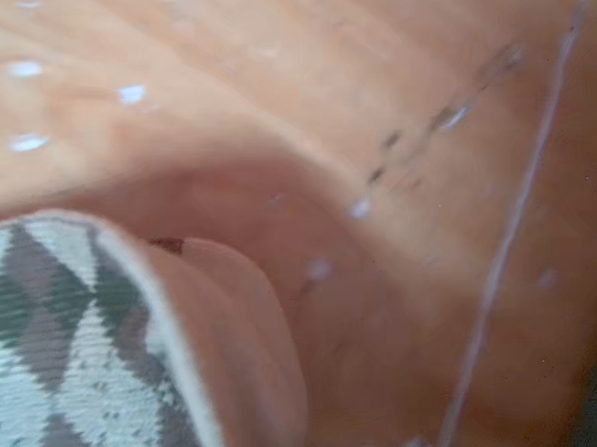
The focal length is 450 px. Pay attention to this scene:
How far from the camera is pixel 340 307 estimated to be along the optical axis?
0.119 meters

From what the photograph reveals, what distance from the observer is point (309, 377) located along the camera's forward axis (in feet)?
0.381

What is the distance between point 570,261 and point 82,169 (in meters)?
0.133

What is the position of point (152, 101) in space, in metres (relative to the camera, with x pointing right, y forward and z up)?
(-0.038, 0.117, 0.030)

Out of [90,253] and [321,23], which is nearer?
[90,253]

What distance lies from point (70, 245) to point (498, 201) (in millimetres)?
109

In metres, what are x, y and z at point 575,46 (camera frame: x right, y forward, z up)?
(0.080, 0.133, 0.048)

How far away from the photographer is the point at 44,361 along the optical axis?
0.097m

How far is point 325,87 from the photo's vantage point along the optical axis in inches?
4.82

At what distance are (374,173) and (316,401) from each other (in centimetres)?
5.8

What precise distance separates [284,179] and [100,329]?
2.17 inches

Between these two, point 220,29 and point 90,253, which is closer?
point 90,253

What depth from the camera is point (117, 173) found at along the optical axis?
0.375ft

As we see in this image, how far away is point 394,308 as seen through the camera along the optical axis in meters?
0.120

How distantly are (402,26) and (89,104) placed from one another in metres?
0.086

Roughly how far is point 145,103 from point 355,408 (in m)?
0.092

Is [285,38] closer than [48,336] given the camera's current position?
No

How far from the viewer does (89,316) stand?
0.324ft

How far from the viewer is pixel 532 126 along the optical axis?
12.9 centimetres

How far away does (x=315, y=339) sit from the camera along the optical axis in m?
0.117

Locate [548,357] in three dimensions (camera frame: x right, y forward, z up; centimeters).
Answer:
(6.7, 12.5, -3.4)
